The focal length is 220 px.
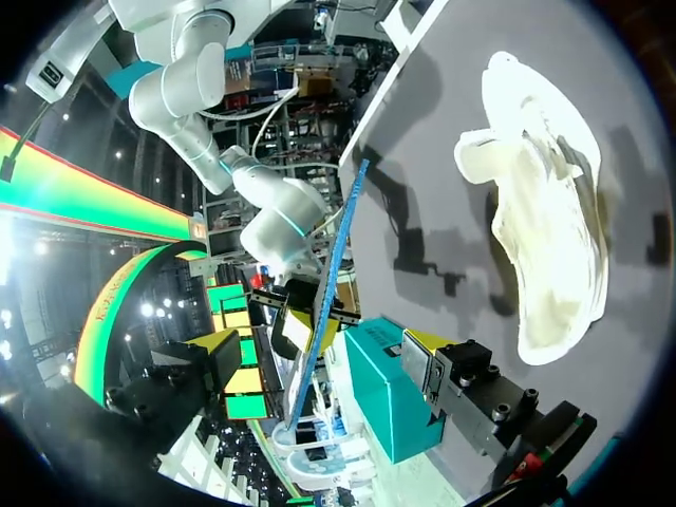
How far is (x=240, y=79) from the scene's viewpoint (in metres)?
3.282

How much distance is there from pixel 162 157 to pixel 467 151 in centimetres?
684.5

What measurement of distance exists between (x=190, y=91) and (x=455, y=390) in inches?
17.66

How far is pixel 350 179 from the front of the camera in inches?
32.89

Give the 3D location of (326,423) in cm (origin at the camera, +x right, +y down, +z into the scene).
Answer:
(-9.6, 412.5, 428.1)

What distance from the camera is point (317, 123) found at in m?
2.570

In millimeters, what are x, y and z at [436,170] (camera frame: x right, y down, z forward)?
(187, -146, 345)

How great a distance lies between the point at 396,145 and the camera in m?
0.459

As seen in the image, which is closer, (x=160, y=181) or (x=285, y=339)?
(x=285, y=339)

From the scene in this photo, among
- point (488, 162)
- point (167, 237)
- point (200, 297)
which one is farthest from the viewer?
point (200, 297)

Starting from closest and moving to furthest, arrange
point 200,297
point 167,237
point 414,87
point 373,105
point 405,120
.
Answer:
1. point 414,87
2. point 405,120
3. point 373,105
4. point 167,237
5. point 200,297

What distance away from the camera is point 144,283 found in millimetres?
3690

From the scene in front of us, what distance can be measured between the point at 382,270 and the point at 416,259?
207 millimetres

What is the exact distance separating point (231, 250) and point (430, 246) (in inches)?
84.71

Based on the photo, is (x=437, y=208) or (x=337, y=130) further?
(x=337, y=130)

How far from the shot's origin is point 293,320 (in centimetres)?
19.1

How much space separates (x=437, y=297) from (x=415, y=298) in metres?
0.092

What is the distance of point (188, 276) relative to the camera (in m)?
5.663

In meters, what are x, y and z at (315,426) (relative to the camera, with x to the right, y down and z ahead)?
(-0.415, 4.623, 4.648)

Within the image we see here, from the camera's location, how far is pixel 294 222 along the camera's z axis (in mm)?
400

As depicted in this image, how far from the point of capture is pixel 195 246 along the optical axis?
5171 mm

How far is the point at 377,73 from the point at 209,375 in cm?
239.5

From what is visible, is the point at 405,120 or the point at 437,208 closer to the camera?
the point at 437,208
